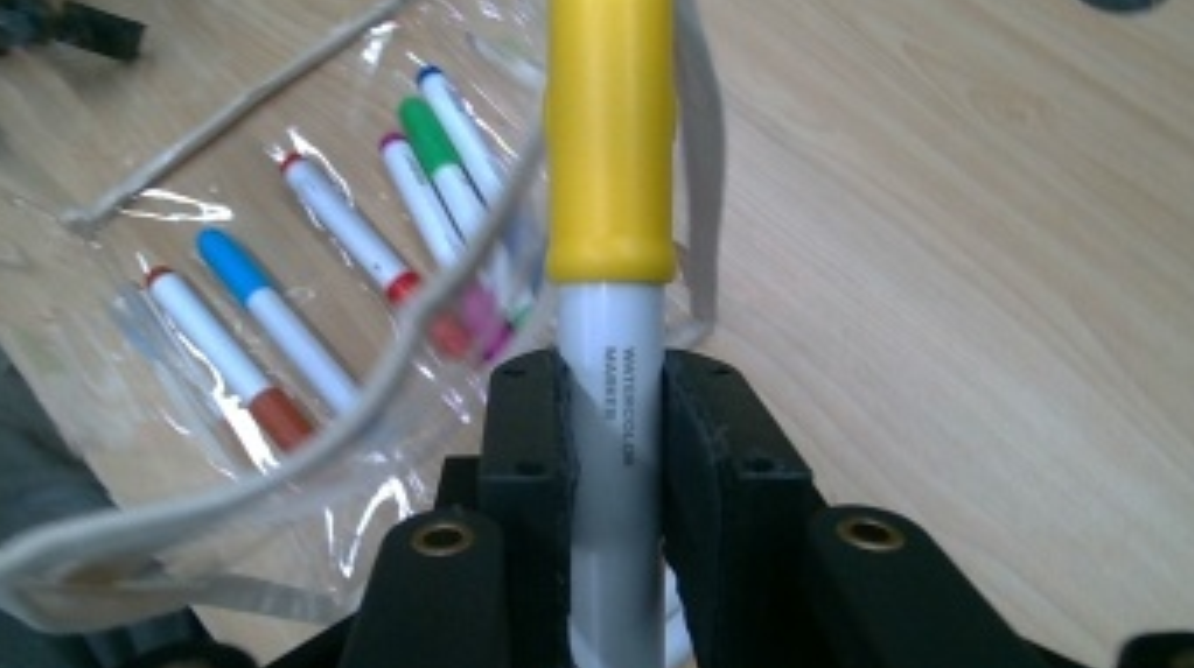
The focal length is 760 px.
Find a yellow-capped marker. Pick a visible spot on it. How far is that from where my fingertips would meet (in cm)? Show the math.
Where the fingertips would meet: pixel (605, 401), depth: about 11.2 cm
Yellow-capped marker: pixel (611, 68), depth: about 9.8 cm
Ahead = object depth - fingertip depth = 9.8 - 11.2 = -1.4 cm
Right of the fingertips: about 0.0 cm
Down from the fingertips: about -4.4 cm
Straight-line distance = sqrt(ahead^2 + right^2 + down^2) = sqrt((-1.4)^2 + 0.0^2 + (-4.4)^2) = 4.6 cm
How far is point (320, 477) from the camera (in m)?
0.324
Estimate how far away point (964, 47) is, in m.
0.365
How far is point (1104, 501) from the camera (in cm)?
29.5
